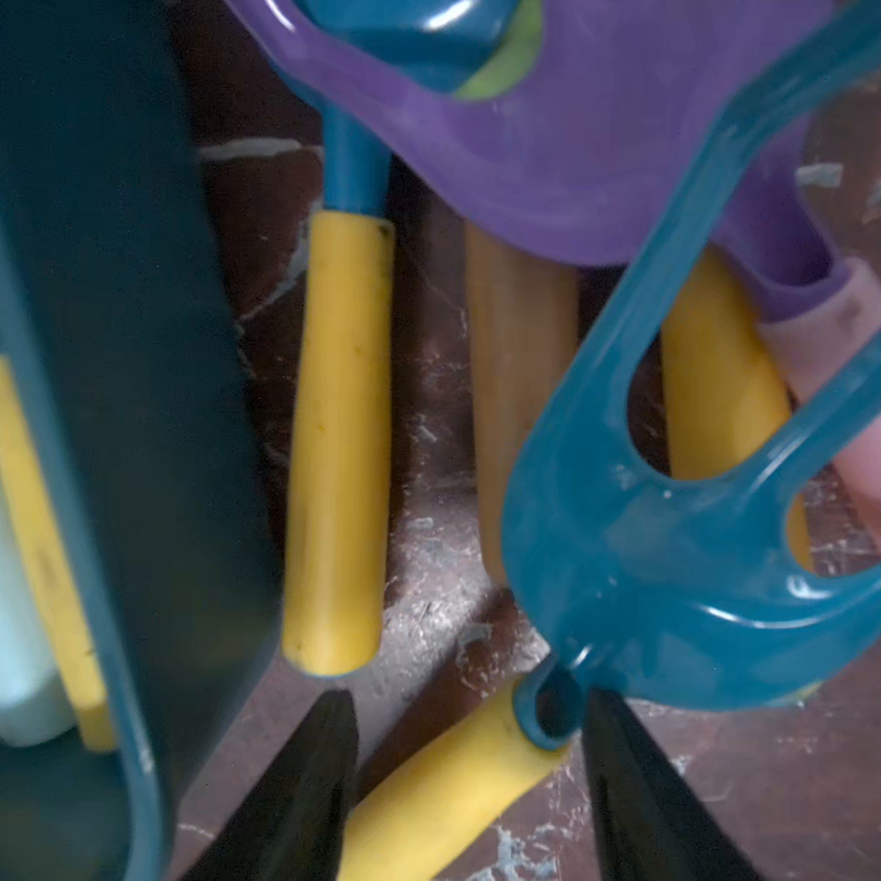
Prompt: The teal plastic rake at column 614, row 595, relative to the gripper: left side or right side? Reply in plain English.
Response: The teal plastic rake at column 614, row 595 lies to the gripper's right.

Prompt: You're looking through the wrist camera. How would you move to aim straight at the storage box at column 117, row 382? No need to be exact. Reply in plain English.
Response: To line the gripper up with the storage box at column 117, row 382, it should move 6 cm to the left and 6 cm up.

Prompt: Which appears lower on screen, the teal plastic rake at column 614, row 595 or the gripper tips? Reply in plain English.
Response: The gripper tips are lower in the photo.

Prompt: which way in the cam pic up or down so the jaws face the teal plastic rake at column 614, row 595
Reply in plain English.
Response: To point straight at the teal plastic rake at column 614, row 595, the robot's hand shifts in its camera picture up.

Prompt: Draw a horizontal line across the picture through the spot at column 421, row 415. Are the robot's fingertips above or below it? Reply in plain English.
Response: In the picture, the robot's fingertips are below the spot at column 421, row 415.

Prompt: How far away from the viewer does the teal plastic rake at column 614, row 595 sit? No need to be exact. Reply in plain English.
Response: The distance between the lens and the teal plastic rake at column 614, row 595 is 9 cm.

